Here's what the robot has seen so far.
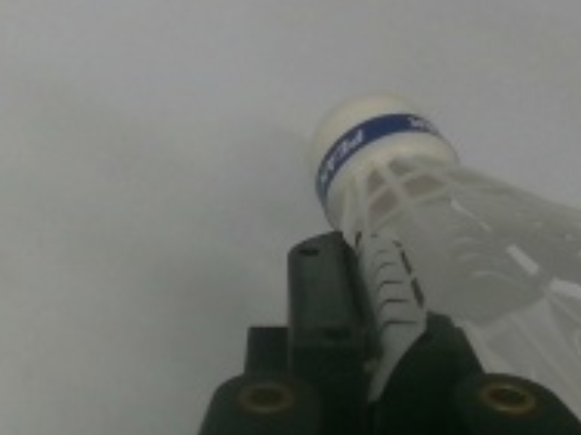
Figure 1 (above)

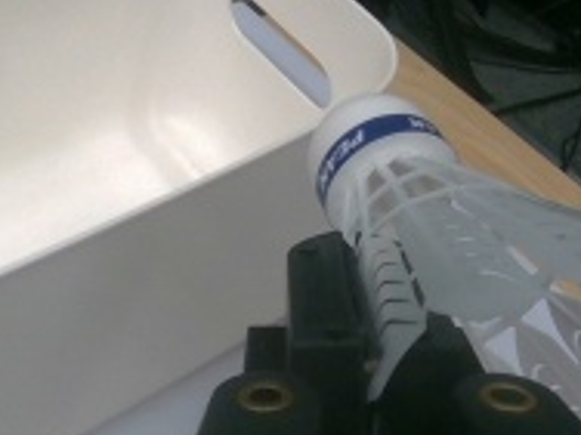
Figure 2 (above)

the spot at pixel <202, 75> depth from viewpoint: 38 cm
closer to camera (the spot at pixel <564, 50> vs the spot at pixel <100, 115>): the spot at pixel <100, 115>
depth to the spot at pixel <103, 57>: 38 cm
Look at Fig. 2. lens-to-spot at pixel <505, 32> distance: 160 cm
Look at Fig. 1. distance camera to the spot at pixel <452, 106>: 22 cm
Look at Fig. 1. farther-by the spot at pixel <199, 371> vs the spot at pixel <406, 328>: 8 cm
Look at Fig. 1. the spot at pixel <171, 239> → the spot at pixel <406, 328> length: 11 cm
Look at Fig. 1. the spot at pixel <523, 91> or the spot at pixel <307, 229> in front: the spot at pixel <307, 229>
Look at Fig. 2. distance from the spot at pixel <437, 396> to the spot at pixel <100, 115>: 36 cm
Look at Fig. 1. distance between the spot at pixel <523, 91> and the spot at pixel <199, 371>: 14 cm
